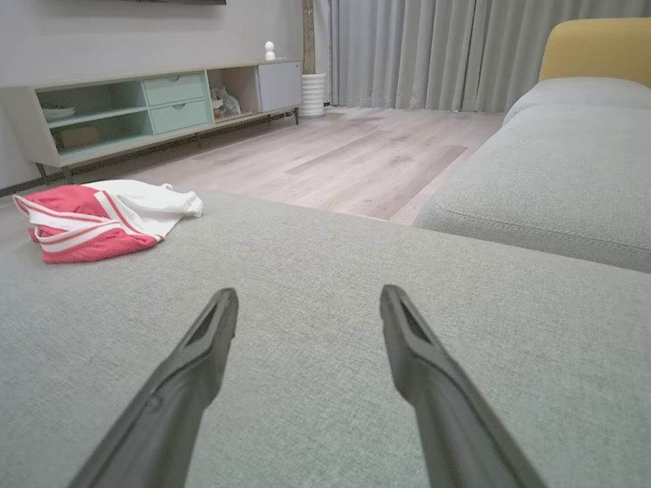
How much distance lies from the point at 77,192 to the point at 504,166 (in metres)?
0.664

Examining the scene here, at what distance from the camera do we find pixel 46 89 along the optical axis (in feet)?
5.009

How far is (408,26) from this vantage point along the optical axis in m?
3.357

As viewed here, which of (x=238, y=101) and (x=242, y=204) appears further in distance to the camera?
(x=238, y=101)

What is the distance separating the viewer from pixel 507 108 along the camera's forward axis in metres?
3.200

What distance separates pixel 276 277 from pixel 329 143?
7.305 feet

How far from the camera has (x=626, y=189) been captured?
524 millimetres

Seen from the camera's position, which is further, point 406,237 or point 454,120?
point 454,120

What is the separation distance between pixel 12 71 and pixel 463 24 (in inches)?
127.02

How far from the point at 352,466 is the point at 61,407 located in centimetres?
18.0

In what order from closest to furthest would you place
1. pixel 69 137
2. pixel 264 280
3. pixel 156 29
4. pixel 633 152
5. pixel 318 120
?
pixel 264 280
pixel 633 152
pixel 69 137
pixel 156 29
pixel 318 120

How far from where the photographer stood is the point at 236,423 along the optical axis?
18.5cm

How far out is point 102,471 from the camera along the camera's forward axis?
58 millimetres

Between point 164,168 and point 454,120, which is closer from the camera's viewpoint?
point 164,168

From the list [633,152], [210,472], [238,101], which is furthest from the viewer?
[238,101]

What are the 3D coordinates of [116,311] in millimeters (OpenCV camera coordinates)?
(-170, 54, 274)

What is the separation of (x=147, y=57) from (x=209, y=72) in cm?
45.3

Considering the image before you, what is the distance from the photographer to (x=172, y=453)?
0.216 ft

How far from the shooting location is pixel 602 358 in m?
0.216

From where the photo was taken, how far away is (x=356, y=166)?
194.1 centimetres

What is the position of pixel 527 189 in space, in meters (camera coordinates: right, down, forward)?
(0.302, -0.082, 0.554)

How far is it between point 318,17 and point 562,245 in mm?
3784

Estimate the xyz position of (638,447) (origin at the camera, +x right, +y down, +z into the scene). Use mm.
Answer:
(151, 98, 165)
